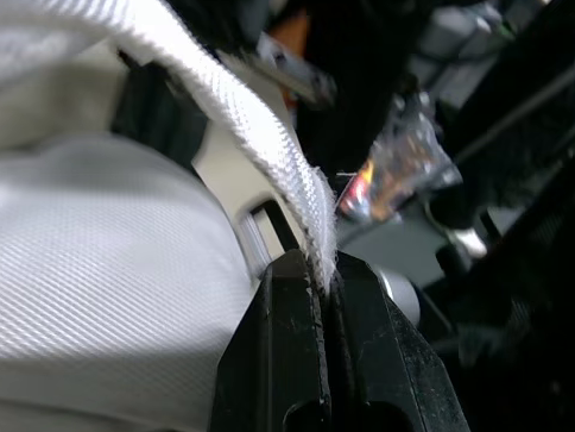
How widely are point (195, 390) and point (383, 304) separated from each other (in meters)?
0.03

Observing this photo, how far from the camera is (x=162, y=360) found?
7.7 cm

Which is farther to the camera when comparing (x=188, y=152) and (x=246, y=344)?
(x=188, y=152)

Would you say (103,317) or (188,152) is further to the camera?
(188,152)

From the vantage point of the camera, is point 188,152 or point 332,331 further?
point 188,152

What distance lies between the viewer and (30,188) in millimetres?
93

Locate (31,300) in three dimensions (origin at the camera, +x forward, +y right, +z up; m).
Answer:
(0.073, -0.042, -0.014)

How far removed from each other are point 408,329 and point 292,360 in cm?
1.9

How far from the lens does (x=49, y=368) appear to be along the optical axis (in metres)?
0.07

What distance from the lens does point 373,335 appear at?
65 mm

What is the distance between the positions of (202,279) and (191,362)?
2.0cm

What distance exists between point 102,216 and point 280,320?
1.92 inches

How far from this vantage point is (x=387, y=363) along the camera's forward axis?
0.06m

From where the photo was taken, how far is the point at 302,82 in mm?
182

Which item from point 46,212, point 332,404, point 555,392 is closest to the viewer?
point 332,404

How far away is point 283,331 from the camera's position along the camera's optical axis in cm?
6.5

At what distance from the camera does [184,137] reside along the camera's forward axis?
16.3cm

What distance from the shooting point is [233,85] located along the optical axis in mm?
69

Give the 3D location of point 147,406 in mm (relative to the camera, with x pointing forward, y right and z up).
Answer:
(75, -23, -31)

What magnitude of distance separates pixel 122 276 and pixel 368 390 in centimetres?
4.8

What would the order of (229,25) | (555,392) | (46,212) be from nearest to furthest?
(46,212) < (229,25) < (555,392)

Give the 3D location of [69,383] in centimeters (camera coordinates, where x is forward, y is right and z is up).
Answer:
(7.1, -3.4, -2.6)

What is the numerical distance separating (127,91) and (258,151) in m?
0.10
